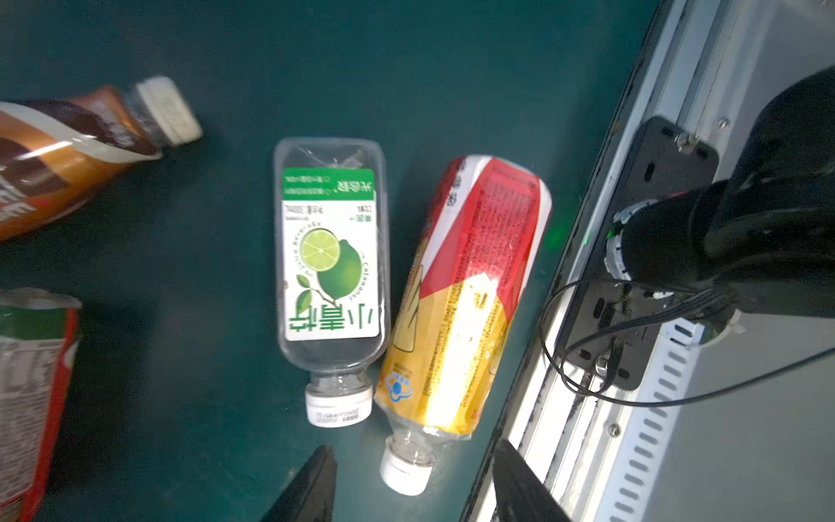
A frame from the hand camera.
> Before I go further, how long is the yellow-red bottle seen at (465, 293)?
18.4 centimeters.
> So how far away from us is the lime-label bottle seen at (331, 263) in this picture?
16.9 centimeters.
> is the yellow-red bottle seen at (465, 293) thinner than 3 centimeters across
Yes or no?
No.
